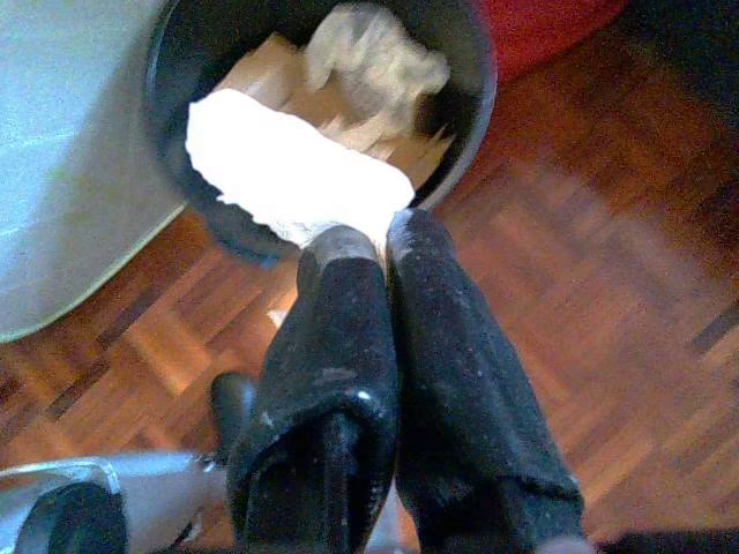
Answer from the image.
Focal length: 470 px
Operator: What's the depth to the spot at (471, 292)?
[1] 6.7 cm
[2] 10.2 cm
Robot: [1] 6.7 cm
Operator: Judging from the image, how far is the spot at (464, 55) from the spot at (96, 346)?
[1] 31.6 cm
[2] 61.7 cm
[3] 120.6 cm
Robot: [2] 61.7 cm
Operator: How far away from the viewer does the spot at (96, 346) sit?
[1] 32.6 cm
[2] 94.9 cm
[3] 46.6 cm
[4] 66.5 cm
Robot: [4] 66.5 cm
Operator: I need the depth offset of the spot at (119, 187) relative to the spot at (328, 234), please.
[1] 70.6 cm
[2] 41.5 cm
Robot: [2] 41.5 cm
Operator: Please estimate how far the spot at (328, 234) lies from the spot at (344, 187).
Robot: 1.7 cm
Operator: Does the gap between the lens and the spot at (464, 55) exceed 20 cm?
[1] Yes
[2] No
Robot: [1] Yes
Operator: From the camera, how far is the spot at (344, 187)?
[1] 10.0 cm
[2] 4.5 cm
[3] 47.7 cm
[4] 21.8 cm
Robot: [1] 10.0 cm
